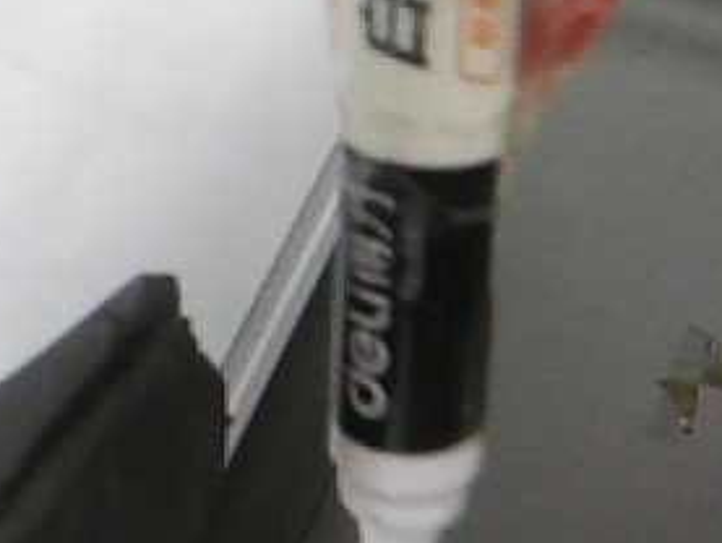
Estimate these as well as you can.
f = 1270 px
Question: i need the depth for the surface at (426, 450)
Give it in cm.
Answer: 10.7 cm

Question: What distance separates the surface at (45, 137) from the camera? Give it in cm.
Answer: 37.0 cm

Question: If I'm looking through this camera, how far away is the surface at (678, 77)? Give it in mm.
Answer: 1218 mm

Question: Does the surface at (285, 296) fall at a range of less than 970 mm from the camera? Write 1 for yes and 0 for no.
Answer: 1

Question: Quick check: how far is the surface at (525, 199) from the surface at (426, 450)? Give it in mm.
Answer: 1095 mm

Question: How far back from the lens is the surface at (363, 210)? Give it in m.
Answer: 0.101 m

